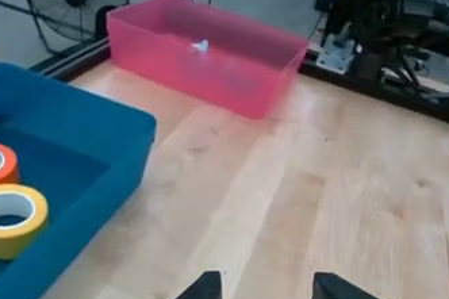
Q1. To drag the yellow tape roll away from the centre of the photo, which way should it be pulled, left or right?
A1. Left.

Q2. In the camera view, which side of the yellow tape roll, right or left, faces toward the gripper?
A2. Right.

